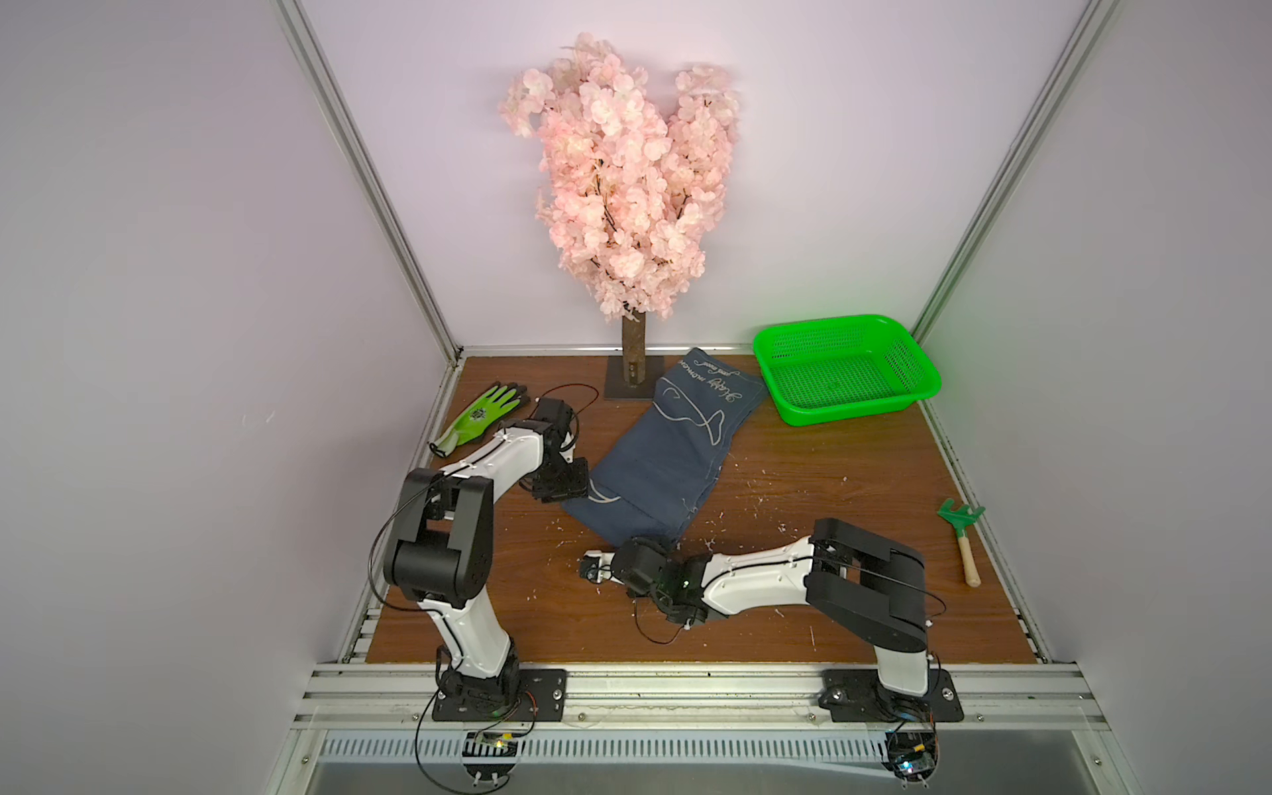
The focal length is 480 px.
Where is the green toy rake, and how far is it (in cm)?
(954, 514), 94.0 cm
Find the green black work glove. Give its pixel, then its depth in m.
(493, 403), 1.115 m
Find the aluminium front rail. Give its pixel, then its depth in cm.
(773, 699), 76.0 cm
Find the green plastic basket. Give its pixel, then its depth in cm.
(840, 369), 119.0 cm
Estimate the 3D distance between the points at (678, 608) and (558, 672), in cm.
27.0
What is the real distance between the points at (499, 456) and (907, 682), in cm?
58.7
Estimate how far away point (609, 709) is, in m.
0.740
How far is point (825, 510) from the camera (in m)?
0.961
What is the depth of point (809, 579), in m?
0.488
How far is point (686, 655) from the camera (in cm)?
78.9
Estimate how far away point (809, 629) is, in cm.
81.2
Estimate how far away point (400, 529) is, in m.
0.499
